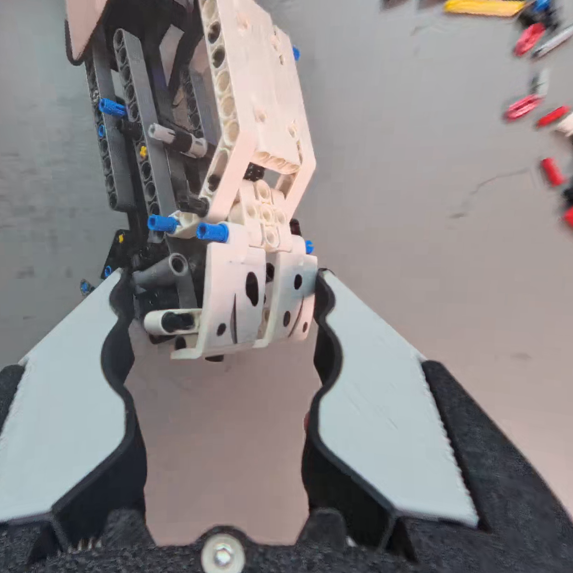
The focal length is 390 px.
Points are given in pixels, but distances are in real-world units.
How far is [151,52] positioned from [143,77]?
0.94 inches

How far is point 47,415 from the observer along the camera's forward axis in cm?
6.9

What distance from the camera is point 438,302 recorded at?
0.218 m

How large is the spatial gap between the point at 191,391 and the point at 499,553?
164 millimetres

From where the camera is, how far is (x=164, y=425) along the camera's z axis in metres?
0.195

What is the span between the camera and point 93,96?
0.156 meters

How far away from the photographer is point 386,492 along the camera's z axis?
65mm

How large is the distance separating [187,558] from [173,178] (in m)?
0.120

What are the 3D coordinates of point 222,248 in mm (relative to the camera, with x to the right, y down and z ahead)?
(-20, -11, 110)

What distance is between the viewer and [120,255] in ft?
0.479

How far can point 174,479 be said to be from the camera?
0.192 meters

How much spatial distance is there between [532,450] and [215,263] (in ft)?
0.638

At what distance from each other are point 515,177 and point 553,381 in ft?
0.354

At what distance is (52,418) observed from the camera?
0.068 m

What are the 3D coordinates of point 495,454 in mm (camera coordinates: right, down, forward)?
(37, 31, 75)

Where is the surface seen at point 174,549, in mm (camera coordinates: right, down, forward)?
(-16, 36, 49)

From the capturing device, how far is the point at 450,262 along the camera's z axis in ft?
0.729
